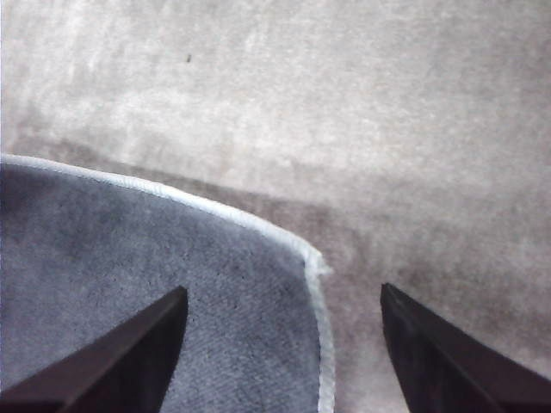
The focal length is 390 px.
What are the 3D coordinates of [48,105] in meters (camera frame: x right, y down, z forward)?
(-0.157, -0.067, 0.263)

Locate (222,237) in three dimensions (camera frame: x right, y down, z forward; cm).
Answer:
(-2.6, 1.4, 16.5)

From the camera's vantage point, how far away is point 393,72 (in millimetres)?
146

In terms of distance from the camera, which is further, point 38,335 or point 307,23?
point 38,335

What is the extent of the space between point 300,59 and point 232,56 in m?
0.038

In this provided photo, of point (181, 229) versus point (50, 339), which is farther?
point (50, 339)

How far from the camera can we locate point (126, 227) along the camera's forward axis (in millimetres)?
196

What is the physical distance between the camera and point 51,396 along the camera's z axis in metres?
0.068

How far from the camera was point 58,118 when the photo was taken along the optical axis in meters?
0.254

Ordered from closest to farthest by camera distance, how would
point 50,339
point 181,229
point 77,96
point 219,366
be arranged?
point 219,366, point 181,229, point 50,339, point 77,96

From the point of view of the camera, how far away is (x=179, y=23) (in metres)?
0.212

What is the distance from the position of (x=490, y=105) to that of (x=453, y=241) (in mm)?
46

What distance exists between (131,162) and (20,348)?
4.91 inches

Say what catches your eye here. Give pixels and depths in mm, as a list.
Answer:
- cloth (130, 250): 192 mm

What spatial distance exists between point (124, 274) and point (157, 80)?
10.4cm

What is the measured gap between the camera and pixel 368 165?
144 mm

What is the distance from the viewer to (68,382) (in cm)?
7.2

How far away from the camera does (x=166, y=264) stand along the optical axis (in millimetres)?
179
